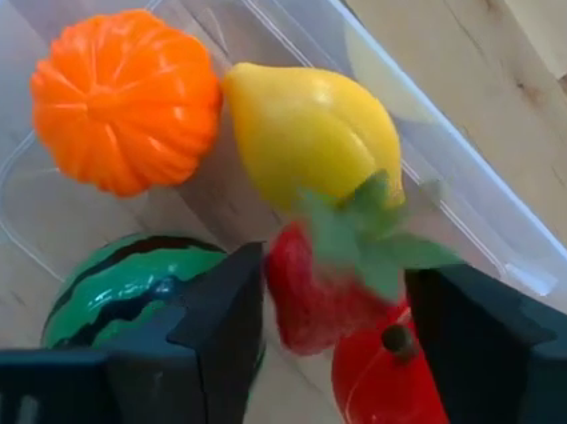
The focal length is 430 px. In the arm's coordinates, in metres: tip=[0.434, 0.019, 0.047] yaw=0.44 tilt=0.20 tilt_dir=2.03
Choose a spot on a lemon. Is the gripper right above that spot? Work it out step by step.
Lemon: pixel (315, 135)
Where the gripper would land: (337, 259)
Offset right in the picture ≈ -0.007 m
Offset up in the picture ≈ 0.031 m
Picture right, in the arm's axes = (cos(yaw), sin(yaw)) = (cos(0.44), sin(0.44)) = (0.905, 0.426)
Picture up, in the arm's axes = (-sin(yaw), cos(yaw)) = (-0.426, 0.905)
Move = offset right × picture right + offset up × picture up = -0.007 × (0.905, 0.426) + 0.031 × (-0.426, 0.905) = (-0.020, 0.025) m
New position = tip + move = (0.434, 0.019) + (-0.020, 0.025) = (0.414, 0.044) m
Distance to move = √((-0.020)² + 0.025²) = 0.032 m
Lined up (within 0.02 m)? 0.032 ≥ 0.02, so no
